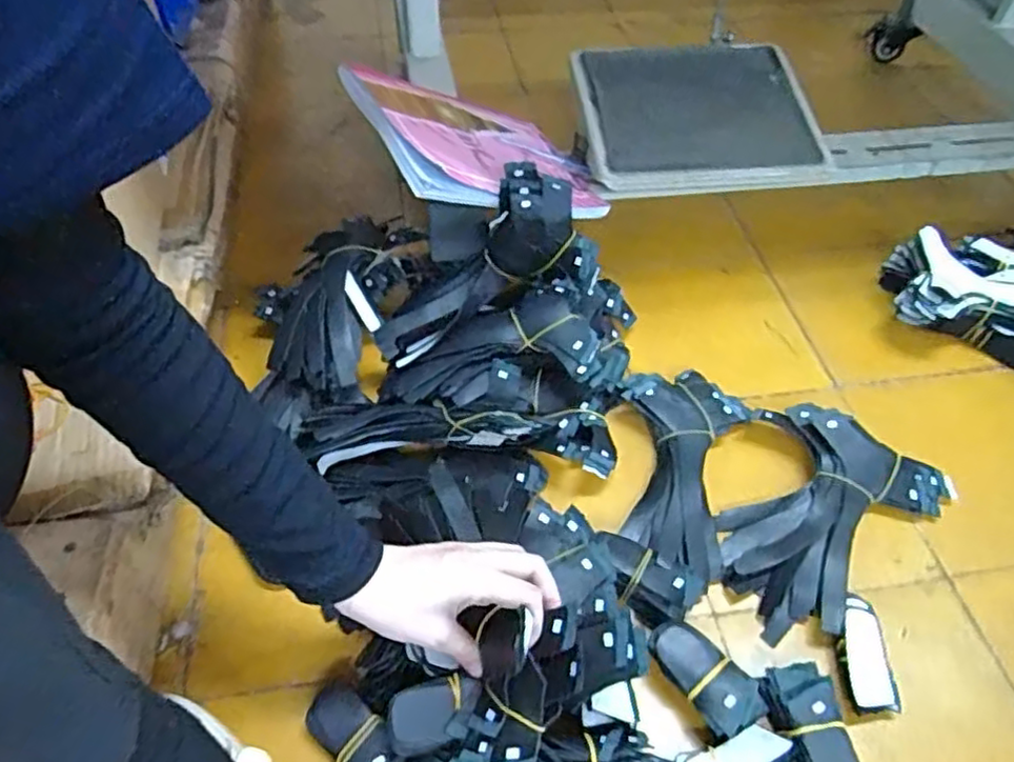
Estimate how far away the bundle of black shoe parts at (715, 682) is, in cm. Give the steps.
Endpoints: (665, 623), (747, 728)
Actual span ≈ 9.5 cm
Span in pixels = √((747 - 665)² + (728 - 623)²) = 133 px
Focal length ≈ 710 px
Depth = focal length · actual span / span in pixels = 710 · 9.5 / 133 = 50.7 cm
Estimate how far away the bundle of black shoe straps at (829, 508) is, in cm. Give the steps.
Endpoints: (921, 462), (768, 644)
Actual span ≈ 20.1 cm
Span in pixels = √((921 - 768)² + (644 - 462)²) = 238 px
Depth = focal length · actual span / span in pixels = 710 · 20.1 / 238 = 60.0 cm
